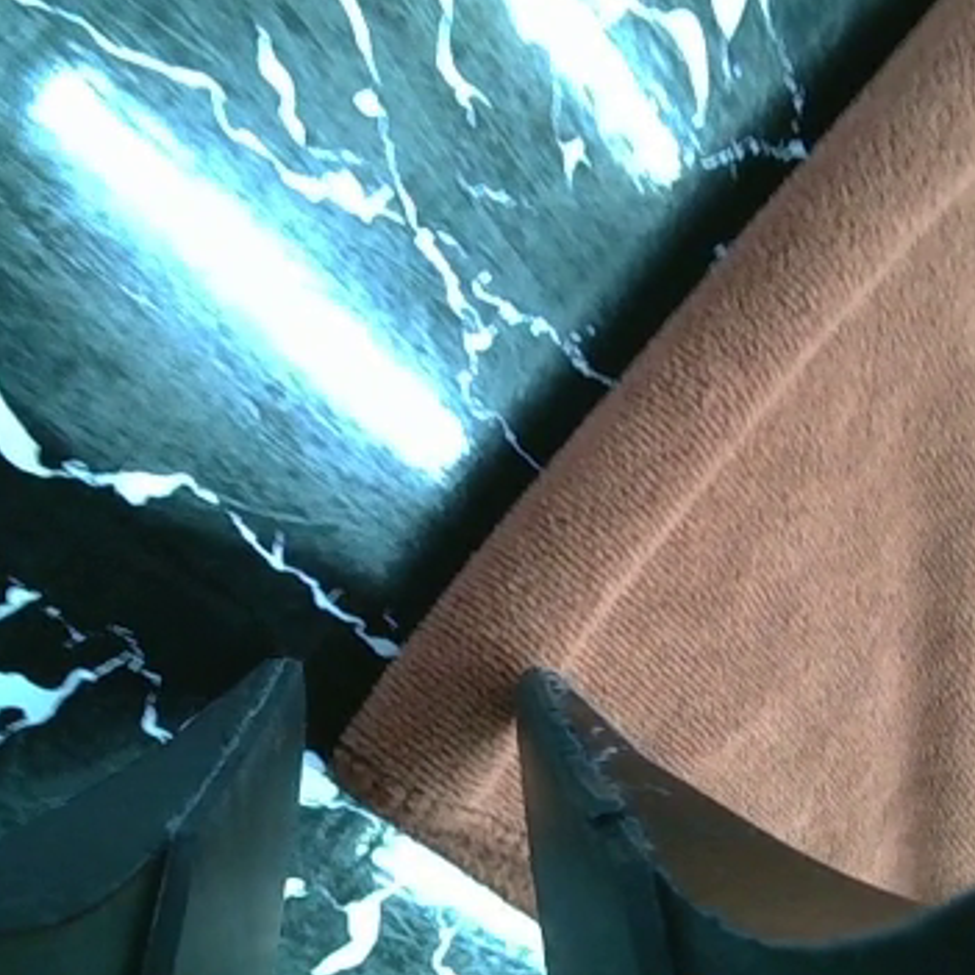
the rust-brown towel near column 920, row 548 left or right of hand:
Right.
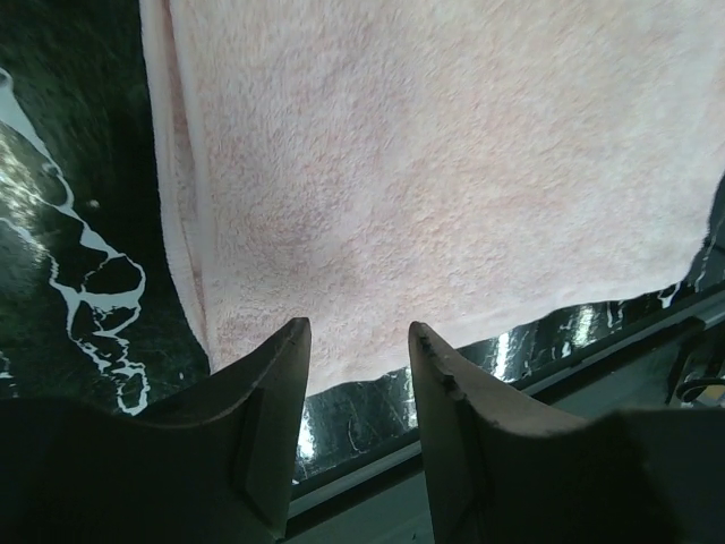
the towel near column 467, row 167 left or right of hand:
Right.
